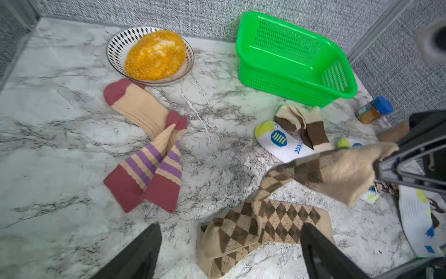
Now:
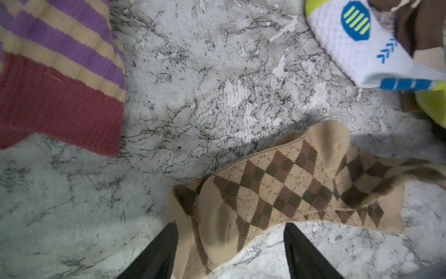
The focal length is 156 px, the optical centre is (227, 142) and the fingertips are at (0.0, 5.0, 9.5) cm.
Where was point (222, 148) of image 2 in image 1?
[223, 204]
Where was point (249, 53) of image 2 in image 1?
[232, 157]
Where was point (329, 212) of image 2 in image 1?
[287, 236]
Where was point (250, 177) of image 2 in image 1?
[231, 216]
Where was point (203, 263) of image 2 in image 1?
[219, 268]
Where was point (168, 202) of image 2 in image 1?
[197, 236]
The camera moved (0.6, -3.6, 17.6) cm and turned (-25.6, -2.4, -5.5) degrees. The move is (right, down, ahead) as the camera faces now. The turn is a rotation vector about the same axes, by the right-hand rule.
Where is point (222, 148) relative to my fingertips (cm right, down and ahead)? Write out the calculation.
Match in image 1: (223, 204)
Lens distortion: small, but non-square pixels can throw off triangulation
Depth by eye ≈ 16.0 cm
Right of the camera = (x - centre x) · depth / focal length = (222 - 227) · 16.0 / 156 = -0.5 cm
Down from the camera = (y - centre y) · depth / focal length = (148 - 142) · 16.0 / 156 = 0.6 cm
From the fingertips = (right, down, depth) - fingertips = (-0.5, 0.6, 16.0) - (0.0, 5.0, 9.5) = (-0.5, -4.4, 6.5) cm
Is that point where the fingertips would close? no
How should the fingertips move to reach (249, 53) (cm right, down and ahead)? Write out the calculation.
Match in image 1: (232, 157)
Lens distortion: small, but non-square pixels can throw off triangulation
Depth by eye ≈ 16.9 cm
Right of the camera ≈ 2.4 cm
Down from the camera ≈ -9.0 cm
From the fingertips = (right, down, depth) - fingertips = (2.4, -9.0, 16.9) - (0.0, 5.0, 9.5) = (2.4, -14.0, 7.4) cm
Is that point where the fingertips would close? no
